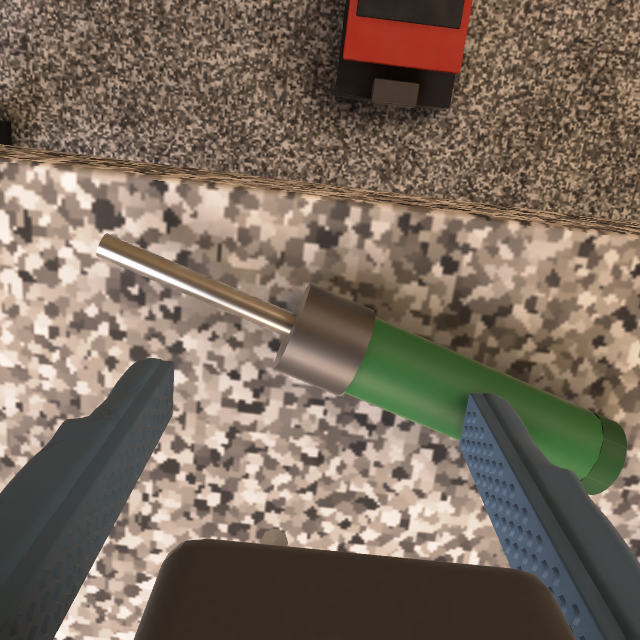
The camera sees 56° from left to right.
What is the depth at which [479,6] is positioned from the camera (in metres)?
0.832

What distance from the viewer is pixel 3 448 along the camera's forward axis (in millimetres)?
200

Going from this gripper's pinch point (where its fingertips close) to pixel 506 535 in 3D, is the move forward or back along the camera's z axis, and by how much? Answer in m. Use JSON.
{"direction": "back", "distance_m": 0.040}

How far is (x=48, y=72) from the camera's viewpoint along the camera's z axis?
0.866 meters

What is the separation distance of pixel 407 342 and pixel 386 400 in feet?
0.057

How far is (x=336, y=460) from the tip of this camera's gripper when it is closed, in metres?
0.041

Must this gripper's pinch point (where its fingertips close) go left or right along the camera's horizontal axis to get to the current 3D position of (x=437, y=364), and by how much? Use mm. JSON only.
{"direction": "right", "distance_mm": 33}

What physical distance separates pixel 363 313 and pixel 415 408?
30mm

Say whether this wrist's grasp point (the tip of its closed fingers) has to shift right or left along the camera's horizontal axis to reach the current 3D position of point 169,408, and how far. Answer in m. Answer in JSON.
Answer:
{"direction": "left", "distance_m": 0.040}

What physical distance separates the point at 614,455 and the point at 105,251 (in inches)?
6.08

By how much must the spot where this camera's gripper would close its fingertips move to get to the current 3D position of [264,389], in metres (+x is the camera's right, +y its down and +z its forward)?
(-0.018, -0.001, 0.025)

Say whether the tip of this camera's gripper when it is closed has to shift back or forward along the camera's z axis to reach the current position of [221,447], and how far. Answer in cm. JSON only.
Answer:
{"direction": "forward", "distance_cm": 3.2}

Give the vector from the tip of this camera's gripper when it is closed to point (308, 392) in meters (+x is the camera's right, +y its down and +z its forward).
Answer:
(-0.004, 0.000, 0.026)

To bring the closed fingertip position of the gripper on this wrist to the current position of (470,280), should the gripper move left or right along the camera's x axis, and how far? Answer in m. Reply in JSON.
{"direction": "right", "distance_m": 0.046}

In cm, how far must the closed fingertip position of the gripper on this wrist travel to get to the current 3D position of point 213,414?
4.5

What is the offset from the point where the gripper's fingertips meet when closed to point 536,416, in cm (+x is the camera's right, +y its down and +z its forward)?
(6.2, 0.4, 0.3)

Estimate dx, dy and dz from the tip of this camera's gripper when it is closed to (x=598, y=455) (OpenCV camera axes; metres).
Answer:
(0.080, 0.016, 0.005)

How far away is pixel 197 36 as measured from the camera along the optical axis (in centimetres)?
84.9

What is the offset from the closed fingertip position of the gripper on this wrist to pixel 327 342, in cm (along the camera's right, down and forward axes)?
(0.2, -1.7, -0.7)

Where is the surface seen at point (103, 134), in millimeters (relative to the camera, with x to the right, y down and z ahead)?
(-322, -276, 890)
